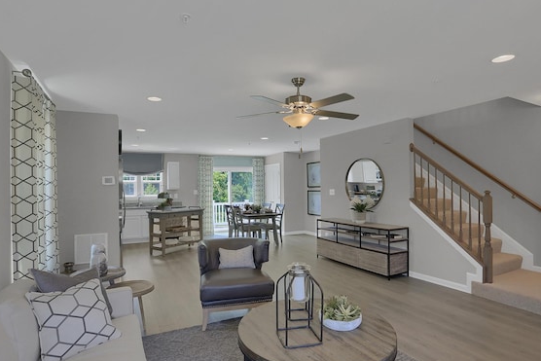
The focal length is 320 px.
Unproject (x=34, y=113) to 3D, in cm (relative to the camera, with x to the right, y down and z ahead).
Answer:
(-205, -58, 274)

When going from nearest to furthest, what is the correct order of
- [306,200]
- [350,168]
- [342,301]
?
1. [342,301]
2. [350,168]
3. [306,200]

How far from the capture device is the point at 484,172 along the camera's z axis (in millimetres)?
4912

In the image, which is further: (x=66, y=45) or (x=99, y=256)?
(x=99, y=256)

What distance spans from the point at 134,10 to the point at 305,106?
1591mm

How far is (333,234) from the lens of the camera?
6296 millimetres

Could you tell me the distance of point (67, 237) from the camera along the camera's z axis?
4.26 metres

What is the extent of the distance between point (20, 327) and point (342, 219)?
513cm

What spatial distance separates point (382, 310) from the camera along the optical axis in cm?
345

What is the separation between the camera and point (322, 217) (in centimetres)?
685

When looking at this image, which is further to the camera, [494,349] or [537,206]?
[537,206]

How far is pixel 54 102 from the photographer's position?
151 inches

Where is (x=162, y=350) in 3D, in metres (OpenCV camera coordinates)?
(-0.90, 1.43, 2.60)

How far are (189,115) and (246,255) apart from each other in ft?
7.27

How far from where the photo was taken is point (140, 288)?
9.33 feet

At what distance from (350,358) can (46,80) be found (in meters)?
3.48

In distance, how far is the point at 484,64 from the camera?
278cm

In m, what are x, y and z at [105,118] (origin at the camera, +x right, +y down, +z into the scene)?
(-2.33, -0.87, 4.48)

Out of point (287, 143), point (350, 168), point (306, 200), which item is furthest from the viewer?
point (306, 200)

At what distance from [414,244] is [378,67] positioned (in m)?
3.04

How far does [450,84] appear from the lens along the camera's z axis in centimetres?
330

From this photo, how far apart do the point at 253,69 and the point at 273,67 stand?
19cm

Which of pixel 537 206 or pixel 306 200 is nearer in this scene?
pixel 537 206
